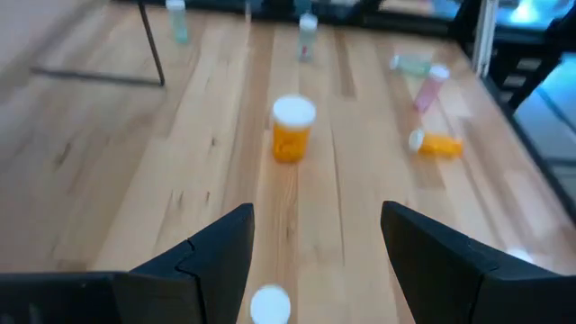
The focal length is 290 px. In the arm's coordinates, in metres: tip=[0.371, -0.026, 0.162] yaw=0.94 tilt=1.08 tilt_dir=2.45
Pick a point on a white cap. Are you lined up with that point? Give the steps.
White cap: pixel (271, 300)
Where the gripper would land if lowered vertically: (286, 303)
Error right in the image ≈ -0.010 m
Error up in the image ≈ 0.002 m
Image right, in the arm's axes = (cos(yaw), sin(yaw)) = (cos(0.94), sin(0.94)) = (0.590, 0.808)
Image up, in the arm's axes = (-sin(yaw), cos(yaw)) = (-0.808, 0.590)
Move = error right · image right + error up · image up = -0.010 · (0.590, 0.808) + 0.002 · (-0.808, 0.590) = (-0.008, -0.007) m
Target = tip + move = (0.371, -0.026) + (-0.008, -0.007) = (0.363, -0.033) m
Distance to move = √((-0.008)² + (-0.007)²) = 0.011 m
Lined up (within 0.02 m)? 0.011 < 0.02, so yes
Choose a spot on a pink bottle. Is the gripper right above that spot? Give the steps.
Pink bottle: pixel (438, 75)
Where the gripper would land if lowered vertically: (286, 303)
Error right in the image ≈ 0.200 m
Error up in the image ≈ 0.292 m
Image right, in the arm's axes = (cos(yaw), sin(yaw)) = (cos(0.94), sin(0.94)) = (0.590, 0.808)
Image up, in the arm's axes = (-sin(yaw), cos(yaw)) = (-0.808, 0.590)
Move = error right · image right + error up · image up = 0.200 · (0.590, 0.808) + 0.292 · (-0.808, 0.590) = (-0.118, 0.334) m
Target = tip + move = (0.371, -0.026) + (-0.118, 0.334) = (0.253, 0.308) m
Distance to move = √((-0.118)² + 0.334²) = 0.354 m
Lined up (within 0.02 m)? 0.354 ≥ 0.02, so no
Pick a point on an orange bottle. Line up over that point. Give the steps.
Orange bottle: pixel (292, 109)
Where the gripper would land if lowered vertically: (286, 303)
Error right in the image ≈ 0.002 m
Error up in the image ≈ 0.185 m
Image right, in the arm's axes = (cos(yaw), sin(yaw)) = (cos(0.94), sin(0.94)) = (0.590, 0.808)
Image up, in the arm's axes = (-sin(yaw), cos(yaw)) = (-0.808, 0.590)
Move = error right · image right + error up · image up = 0.002 · (0.590, 0.808) + 0.185 · (-0.808, 0.590) = (-0.148, 0.111) m
Target = tip + move = (0.371, -0.026) + (-0.148, 0.111) = (0.223, 0.085) m
Distance to move = √((-0.148)² + 0.111²) = 0.185 m
Lined up before moving (within 0.02 m)? 0.185 ≥ 0.02, so no
